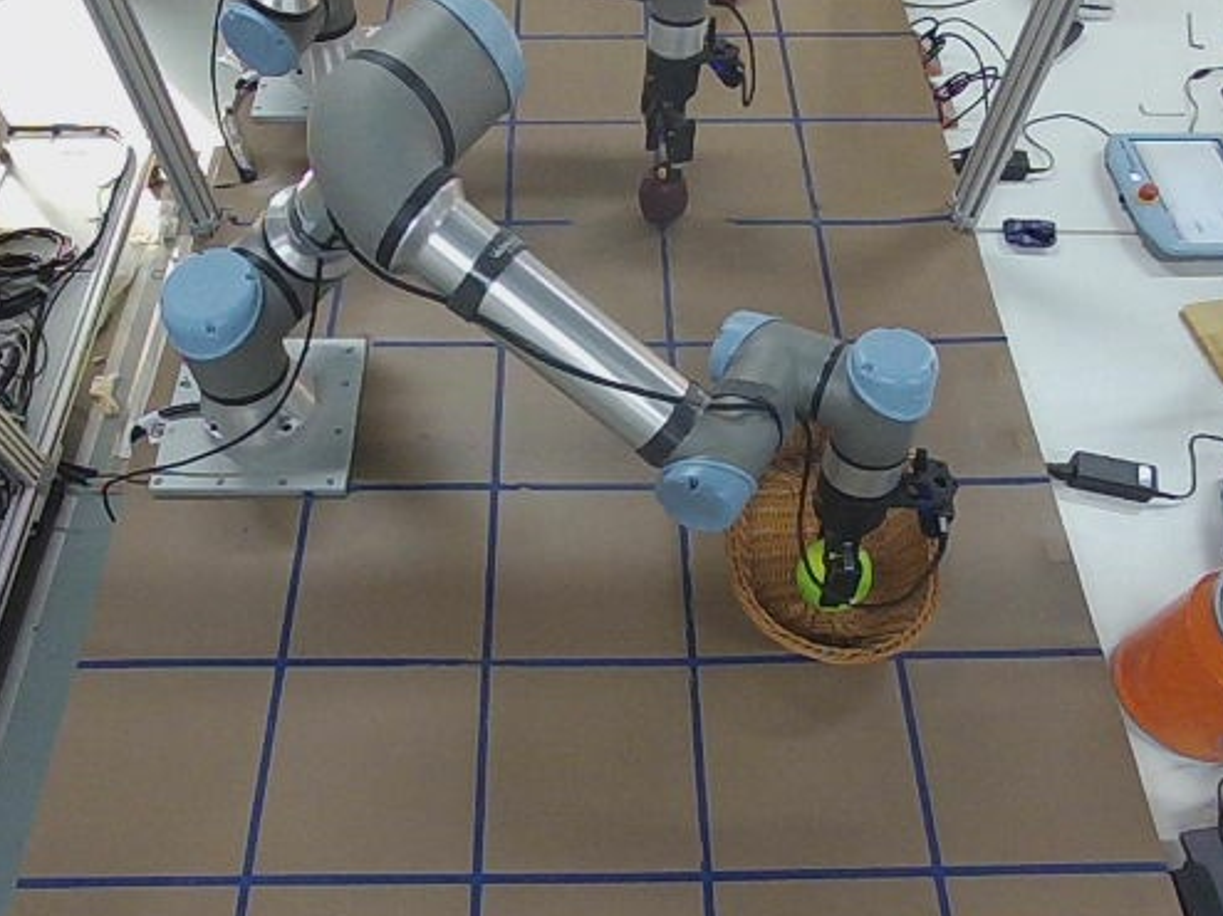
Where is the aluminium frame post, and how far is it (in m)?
(1063, 3), 1.098 m
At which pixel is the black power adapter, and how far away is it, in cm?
(1095, 474), 125.4 cm
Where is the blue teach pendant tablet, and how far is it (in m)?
(1189, 199), 1.520 m
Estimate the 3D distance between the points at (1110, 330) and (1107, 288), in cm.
9.3
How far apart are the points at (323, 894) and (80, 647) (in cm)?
42.2
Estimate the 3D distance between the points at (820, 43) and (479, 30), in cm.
114.2
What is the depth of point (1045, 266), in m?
1.47
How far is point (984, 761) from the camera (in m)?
1.00
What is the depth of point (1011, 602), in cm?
109.3
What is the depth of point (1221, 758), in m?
1.06
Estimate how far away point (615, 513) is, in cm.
116.3
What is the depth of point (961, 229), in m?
1.40
